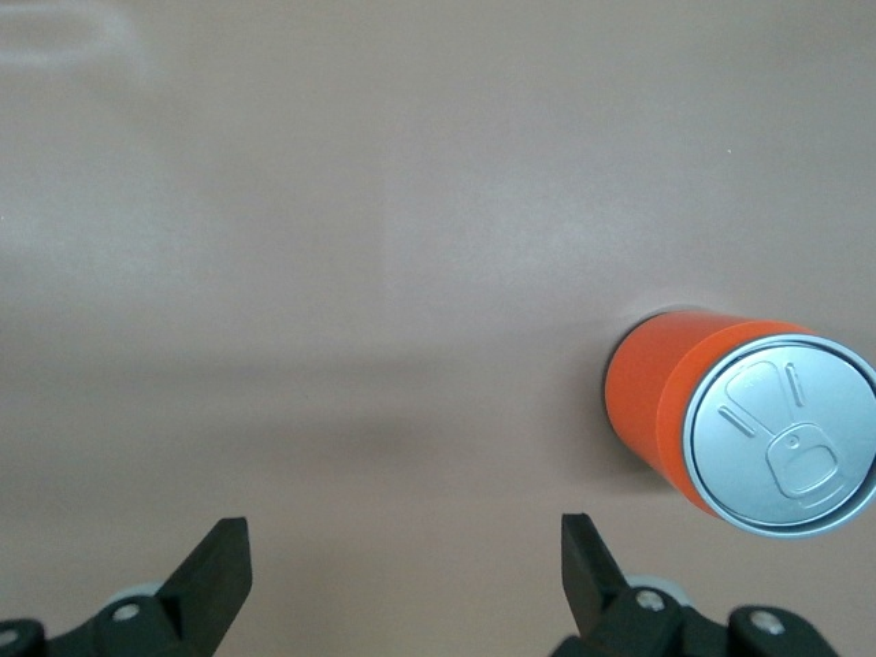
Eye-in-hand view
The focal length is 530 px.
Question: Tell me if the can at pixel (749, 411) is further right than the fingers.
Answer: yes

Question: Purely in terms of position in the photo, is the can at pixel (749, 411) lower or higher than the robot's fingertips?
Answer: higher

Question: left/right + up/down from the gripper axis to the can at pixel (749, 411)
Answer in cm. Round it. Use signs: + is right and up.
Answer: [26, -3]

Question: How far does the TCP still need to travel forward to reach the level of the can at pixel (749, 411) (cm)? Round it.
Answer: 25

